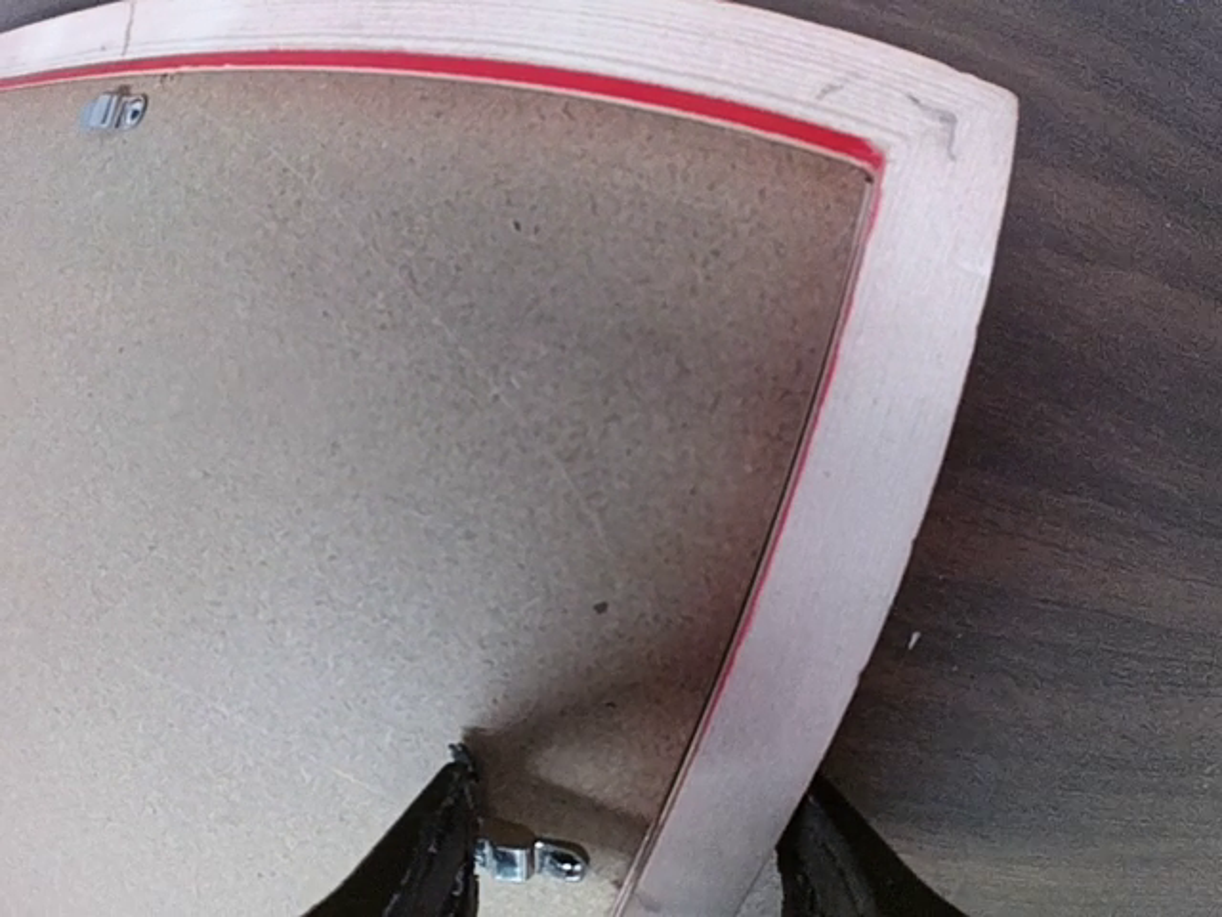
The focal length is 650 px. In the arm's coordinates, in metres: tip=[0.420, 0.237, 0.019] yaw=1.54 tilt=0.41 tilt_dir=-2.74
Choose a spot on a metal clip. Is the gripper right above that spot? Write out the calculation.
Metal clip: at (531, 860)
Spot straight below the gripper: (634, 791)
Offset right in the image: about -0.018 m
Offset up in the image: about -0.016 m
Image right, in the arm's axes = (cos(yaw), sin(yaw)) = (cos(1.54), sin(1.54)) = (0.031, 1.000)
Image up, in the arm's axes = (-sin(yaw), cos(yaw)) = (-1.000, 0.031)
Move = offset right * image right + offset up * image up = -0.018 * (0.031, 1.000) + (-0.016) * (-1.000, 0.031) = (0.015, -0.018) m
Goal = tip + move = (0.420, 0.237) + (0.015, -0.018) = (0.435, 0.219) m
Length of the move = sqrt(0.015^2 + (-0.018)^2) = 0.023 m
Lined up (within 0.02 m)? 0.023 >= 0.02, so no
